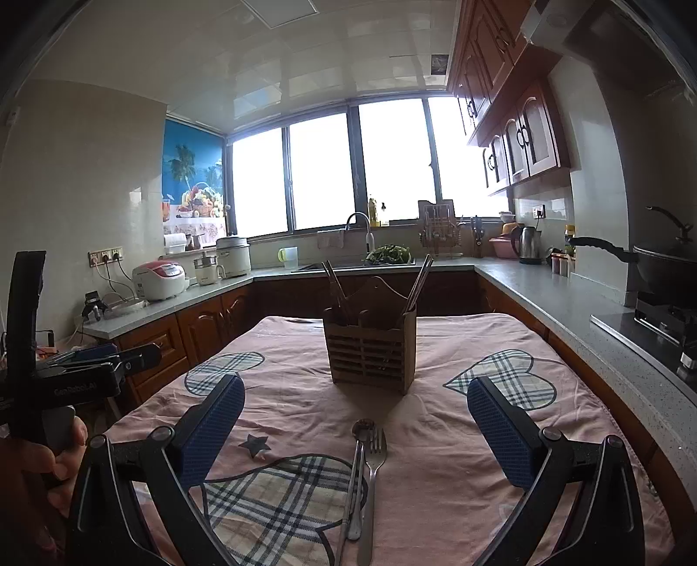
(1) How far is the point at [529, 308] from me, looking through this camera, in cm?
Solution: About 65.3cm
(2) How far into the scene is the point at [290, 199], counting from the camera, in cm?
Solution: About 233.5cm
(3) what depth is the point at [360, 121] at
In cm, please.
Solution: About 203.6cm
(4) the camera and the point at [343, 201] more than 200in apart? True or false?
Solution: False
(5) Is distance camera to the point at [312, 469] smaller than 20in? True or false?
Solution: True
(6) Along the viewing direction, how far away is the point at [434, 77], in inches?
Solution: About 60.7in
